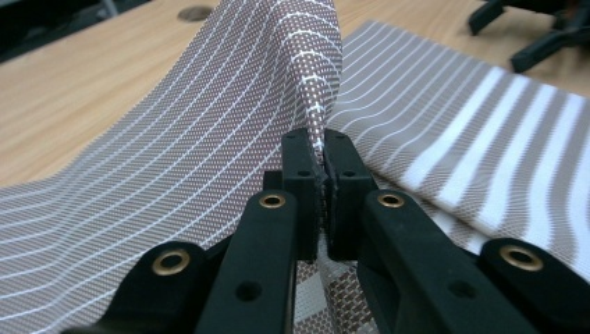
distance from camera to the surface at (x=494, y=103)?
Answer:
Estimated at 11.0 inches.
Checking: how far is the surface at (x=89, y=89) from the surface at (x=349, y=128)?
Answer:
About 10.2 inches apart.
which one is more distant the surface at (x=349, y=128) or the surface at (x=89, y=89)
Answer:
That would be the surface at (x=89, y=89).
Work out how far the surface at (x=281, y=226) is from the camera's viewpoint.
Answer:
It's 2.7 inches away.
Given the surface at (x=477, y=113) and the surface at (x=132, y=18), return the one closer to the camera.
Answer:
The surface at (x=477, y=113) is nearer the lens.
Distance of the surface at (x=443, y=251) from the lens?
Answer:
Approximately 2.3 inches.
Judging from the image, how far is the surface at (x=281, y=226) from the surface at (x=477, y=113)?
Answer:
About 10.7 inches, straight-line.
